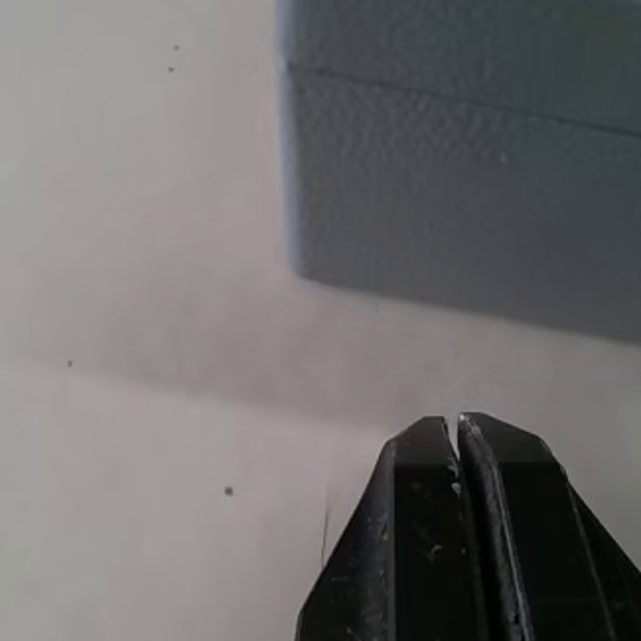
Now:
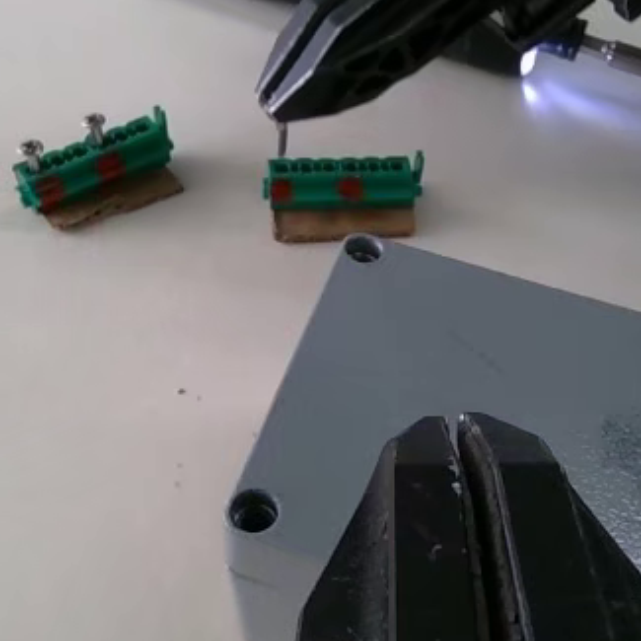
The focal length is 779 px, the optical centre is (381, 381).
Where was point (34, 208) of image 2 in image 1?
out of view
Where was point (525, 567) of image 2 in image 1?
on the gripper
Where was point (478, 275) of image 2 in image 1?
out of view
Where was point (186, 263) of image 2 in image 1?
out of view
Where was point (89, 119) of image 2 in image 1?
out of view
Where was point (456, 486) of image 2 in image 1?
on the gripper
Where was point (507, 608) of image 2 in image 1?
on the gripper
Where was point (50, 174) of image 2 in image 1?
out of view
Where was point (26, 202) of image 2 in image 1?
out of view
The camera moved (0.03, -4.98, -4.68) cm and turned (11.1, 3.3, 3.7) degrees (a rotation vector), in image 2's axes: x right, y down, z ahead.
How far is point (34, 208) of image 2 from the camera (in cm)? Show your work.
Same point in image 1: out of view, so can't triangulate
Depth: about 22.6 cm
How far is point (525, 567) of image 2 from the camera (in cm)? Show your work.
Same point in image 1: it moves with the camera, so can't triangulate
Depth: about 6.5 cm
